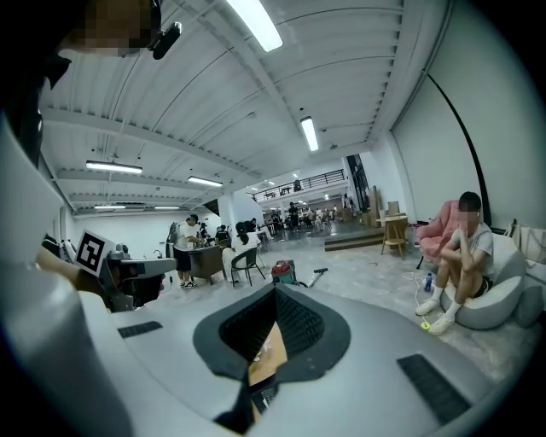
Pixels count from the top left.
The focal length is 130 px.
how far apart the surface at (365,216) and the surface at (177,142)
[m]
5.74 metres

For the surface at (293,131) and the surface at (177,215), which is farther from the camera?
the surface at (177,215)

Need to know the nearer one: the surface at (365,216) or the surface at (291,141).
the surface at (291,141)

How far apart, point to point, are the surface at (314,265) and the surface at (291,141), in m?
2.85 metres

Am I right that the surface at (379,195) is closer to the camera than the surface at (177,142), or not?
no

Tell me the distance from the camera to the surface at (314,265). [m]
2.49 metres

I need the actual distance from the surface at (177,215) to the surface at (379,195), not the on-screen one. [m]
8.05 metres

